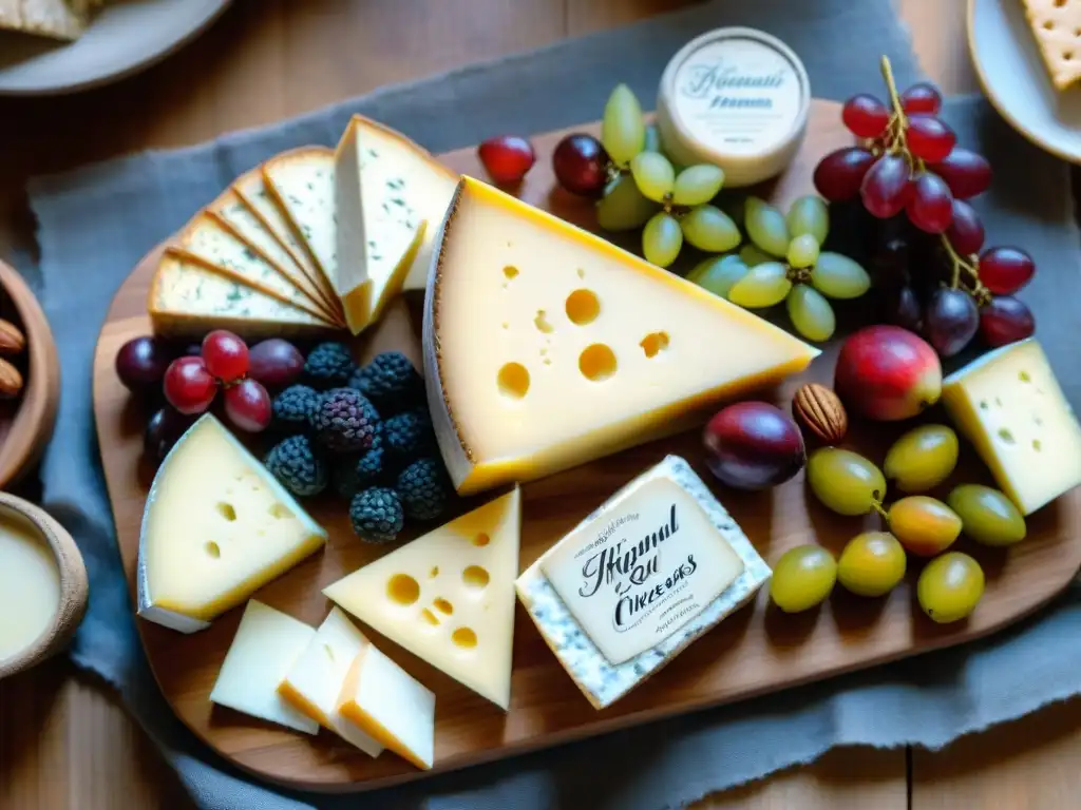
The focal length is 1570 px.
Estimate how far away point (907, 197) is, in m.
0.572
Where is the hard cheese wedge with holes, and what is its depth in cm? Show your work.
Pixel: (570, 346)
Endpoints: (423, 326), (800, 368)
Size in the image = √((800 - 423)² + (368 - 326)²) = 379 px
Real size ≈ 13.4 cm
Distance = focal length × real size / size in the image = 1570 × 13.4 / 379 = 55.5 cm
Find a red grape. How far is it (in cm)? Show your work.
Pixel: (950, 321)
Endpoints: (946, 357), (954, 289)
Size in the image = √((954 - 946)² + (357 - 289)²) = 68 px
Real size ≈ 2.5 cm
Distance = focal length × real size / size in the image = 1570 × 2.5 / 68 = 57.7 cm
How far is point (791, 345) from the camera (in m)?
0.570
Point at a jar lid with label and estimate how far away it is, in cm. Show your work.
Pixel: (734, 103)
Endpoints: (658, 96), (807, 113)
Size in the image = √((807 - 658)² + (113 - 96)²) = 150 px
Real size ≈ 5.6 cm
Distance = focal length × real size / size in the image = 1570 × 5.6 / 150 = 58.6 cm
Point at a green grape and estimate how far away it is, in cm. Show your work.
Pixel: (623, 127)
Endpoints: (623, 84), (623, 166)
Size in the image = 166 - 84 = 82 px
Real size ≈ 3.0 cm
Distance = focal length × real size / size in the image = 1570 × 3.0 / 82 = 57.4 cm
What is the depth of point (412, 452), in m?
0.560
